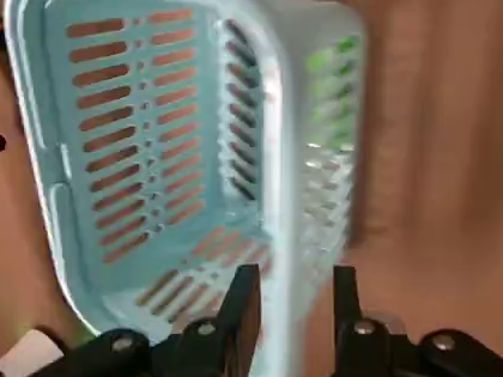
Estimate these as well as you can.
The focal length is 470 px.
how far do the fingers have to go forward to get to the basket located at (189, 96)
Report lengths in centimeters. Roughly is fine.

31 centimeters.

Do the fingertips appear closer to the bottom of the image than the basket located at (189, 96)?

Yes.

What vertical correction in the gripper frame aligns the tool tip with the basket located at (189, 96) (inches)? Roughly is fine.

Up 2 inches.

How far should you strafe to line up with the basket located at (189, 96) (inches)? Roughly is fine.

Left 5 inches.

